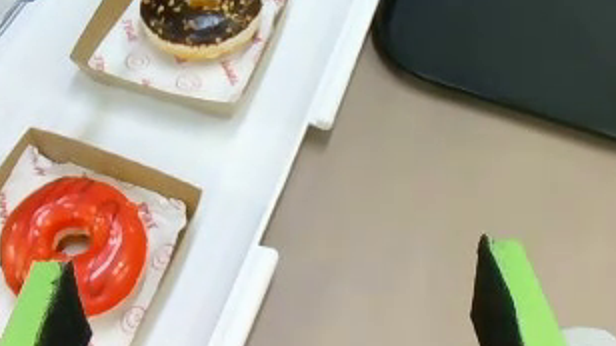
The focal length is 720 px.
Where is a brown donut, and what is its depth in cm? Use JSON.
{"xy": [203, 7], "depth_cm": 55.0}
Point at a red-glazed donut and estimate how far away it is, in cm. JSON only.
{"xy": [73, 207], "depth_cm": 43.3}
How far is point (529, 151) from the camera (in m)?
0.500
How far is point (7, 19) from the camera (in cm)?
34.2
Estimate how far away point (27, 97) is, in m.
0.531
